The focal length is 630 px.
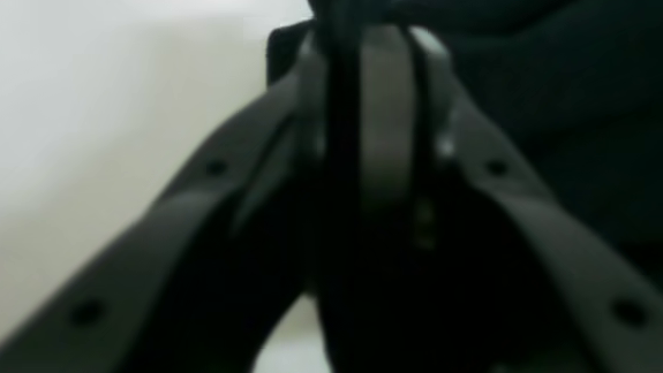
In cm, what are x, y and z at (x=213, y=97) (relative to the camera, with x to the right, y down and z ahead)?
(-3.1, -2.4, 16.7)

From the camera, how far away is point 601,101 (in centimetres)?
12.4

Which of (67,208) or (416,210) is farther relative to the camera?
(67,208)

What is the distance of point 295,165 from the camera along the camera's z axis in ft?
0.299

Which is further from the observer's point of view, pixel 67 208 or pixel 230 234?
pixel 67 208

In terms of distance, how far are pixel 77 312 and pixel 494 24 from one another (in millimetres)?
109

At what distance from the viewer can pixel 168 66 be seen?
17.2 centimetres

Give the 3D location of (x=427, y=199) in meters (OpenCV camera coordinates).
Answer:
(0.014, 0.002, 0.094)

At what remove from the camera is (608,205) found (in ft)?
0.409

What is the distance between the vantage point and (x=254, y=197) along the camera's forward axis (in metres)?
0.085

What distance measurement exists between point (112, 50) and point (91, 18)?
1.2 centimetres

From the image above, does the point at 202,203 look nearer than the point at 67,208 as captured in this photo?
Yes

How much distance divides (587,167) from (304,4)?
8.0 centimetres

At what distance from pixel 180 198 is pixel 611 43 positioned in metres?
0.092

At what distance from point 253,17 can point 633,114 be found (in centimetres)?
9.6

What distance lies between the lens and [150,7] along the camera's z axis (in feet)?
0.570

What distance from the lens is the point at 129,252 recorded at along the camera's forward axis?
0.074 meters

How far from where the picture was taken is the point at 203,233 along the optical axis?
7.6 cm

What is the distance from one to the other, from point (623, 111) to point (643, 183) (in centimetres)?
1.5

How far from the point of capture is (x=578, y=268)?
7.1 centimetres

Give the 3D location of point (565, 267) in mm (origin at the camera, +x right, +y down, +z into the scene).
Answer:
(27, 9, 71)
